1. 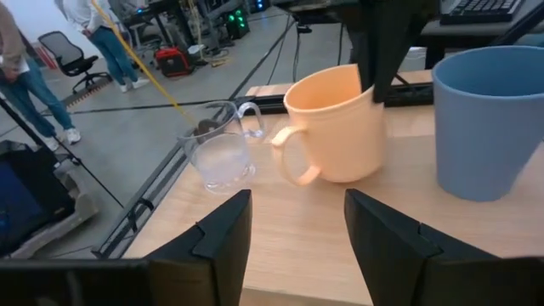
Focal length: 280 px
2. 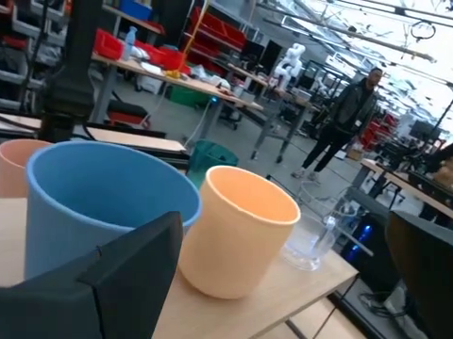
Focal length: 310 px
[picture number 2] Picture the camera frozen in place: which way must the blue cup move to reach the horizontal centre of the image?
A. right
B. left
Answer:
A. right
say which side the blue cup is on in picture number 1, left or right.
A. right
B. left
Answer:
A. right
